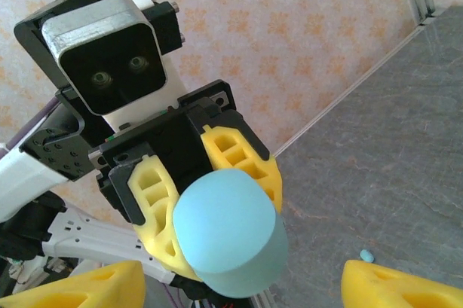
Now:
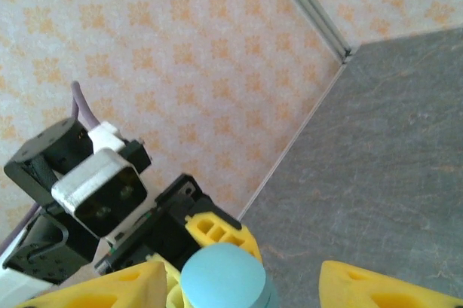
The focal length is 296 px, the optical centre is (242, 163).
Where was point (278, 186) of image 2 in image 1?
[312, 144]
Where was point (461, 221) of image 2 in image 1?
out of view
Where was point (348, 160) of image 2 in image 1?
[396, 135]
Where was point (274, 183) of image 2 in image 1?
[308, 139]
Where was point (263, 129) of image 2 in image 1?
[310, 79]
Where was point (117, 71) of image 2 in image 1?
out of view
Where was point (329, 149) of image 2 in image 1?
[378, 118]
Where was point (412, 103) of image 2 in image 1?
out of view
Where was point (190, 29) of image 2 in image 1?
out of view
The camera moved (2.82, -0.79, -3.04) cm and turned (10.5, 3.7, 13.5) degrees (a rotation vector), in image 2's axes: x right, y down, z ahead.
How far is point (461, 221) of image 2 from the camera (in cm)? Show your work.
In image 1: out of view, so can't triangulate
Depth by eye ~ 39.5 cm
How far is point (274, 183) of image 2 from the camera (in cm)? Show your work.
In image 1: (308, 139)
Lens distortion: small
Without the rotation = (308, 139) rotated by (-10.5, -3.7, -13.5) degrees = (287, 181)
Shift in x = 287 - 274 = 13 px
Pixels from centre = 287 - 242 = 45 px
Depth = (focal length * move right - pixels from centre * move ahead) / shift = (296 * 2.82 - 45 * (-3.04)) / 13 = (834.72 - (-136.8)) / 13 = 971.52 / 13 = 74.7 cm
